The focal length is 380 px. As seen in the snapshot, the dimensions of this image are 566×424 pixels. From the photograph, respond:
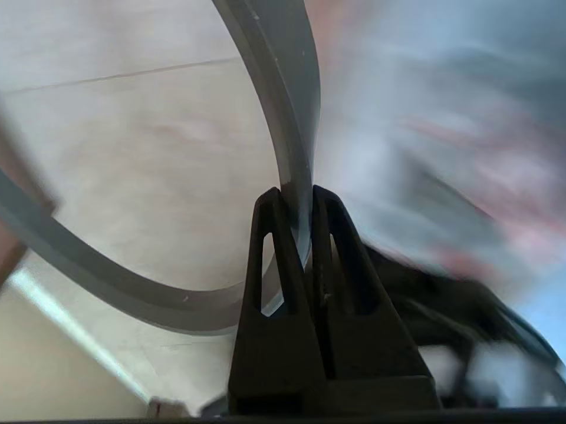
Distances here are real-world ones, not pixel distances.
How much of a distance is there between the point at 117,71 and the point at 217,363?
0.672 meters

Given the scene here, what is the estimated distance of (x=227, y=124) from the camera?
1.736 feet

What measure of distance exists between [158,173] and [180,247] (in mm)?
150

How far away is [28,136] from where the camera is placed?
1.751 feet

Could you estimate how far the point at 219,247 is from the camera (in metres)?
0.666

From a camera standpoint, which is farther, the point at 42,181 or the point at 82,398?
the point at 82,398

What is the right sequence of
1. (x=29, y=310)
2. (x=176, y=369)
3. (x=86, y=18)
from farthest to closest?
(x=176, y=369), (x=29, y=310), (x=86, y=18)

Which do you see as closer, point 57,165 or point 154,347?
point 57,165

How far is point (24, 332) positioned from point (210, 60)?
660 mm

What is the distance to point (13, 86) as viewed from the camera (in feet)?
1.602

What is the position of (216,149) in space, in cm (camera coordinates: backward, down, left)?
(-55.2, -9.1, 9.9)

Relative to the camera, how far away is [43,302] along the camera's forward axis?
0.746 metres

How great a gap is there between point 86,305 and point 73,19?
54.8 centimetres

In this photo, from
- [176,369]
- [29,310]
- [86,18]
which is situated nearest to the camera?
[86,18]

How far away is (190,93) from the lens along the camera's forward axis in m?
0.501

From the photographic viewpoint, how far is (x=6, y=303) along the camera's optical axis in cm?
70.2

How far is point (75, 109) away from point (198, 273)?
34.5 centimetres

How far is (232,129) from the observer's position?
1.753 feet

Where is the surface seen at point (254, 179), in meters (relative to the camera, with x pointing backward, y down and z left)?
(-0.584, -0.049, 0.044)

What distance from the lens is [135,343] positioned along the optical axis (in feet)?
2.724

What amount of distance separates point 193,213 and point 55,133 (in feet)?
0.758

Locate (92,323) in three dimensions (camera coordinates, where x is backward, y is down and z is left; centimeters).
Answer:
(-78.5, 23.6, 40.5)

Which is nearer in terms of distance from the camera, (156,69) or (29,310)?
(156,69)
